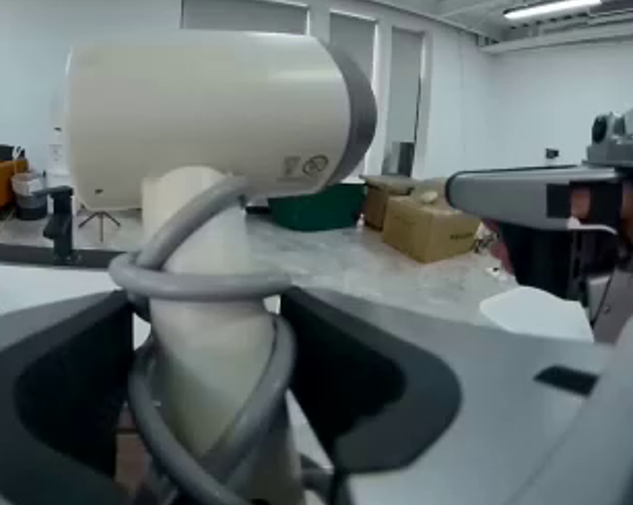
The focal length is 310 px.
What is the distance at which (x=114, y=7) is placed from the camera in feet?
6.30

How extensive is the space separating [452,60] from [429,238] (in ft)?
9.87

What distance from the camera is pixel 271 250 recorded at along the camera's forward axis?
8.915 ft

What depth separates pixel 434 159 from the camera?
451.0 cm

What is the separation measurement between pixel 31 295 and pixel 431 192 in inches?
125.80

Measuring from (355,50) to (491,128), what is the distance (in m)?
2.86

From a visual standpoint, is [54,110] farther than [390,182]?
No

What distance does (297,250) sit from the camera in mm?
2813

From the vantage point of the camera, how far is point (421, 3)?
3.31 m

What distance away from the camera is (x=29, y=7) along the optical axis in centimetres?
145.9

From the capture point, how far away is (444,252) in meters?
3.07

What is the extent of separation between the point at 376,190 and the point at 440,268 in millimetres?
1069

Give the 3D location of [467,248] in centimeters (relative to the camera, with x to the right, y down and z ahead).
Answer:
(149.7, 1.7, 327.9)

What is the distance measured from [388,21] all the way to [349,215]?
2550mm

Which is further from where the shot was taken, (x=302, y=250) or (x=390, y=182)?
(x=390, y=182)

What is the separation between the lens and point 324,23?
10.042 ft

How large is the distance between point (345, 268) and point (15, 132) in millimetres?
3401

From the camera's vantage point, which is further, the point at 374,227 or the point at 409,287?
the point at 374,227

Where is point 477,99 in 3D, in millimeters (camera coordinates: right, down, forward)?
(2664, -2143, 4589)

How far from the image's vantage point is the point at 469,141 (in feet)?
15.63

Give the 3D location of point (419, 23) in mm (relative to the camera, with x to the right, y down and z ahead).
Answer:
(1644, -2911, 3640)
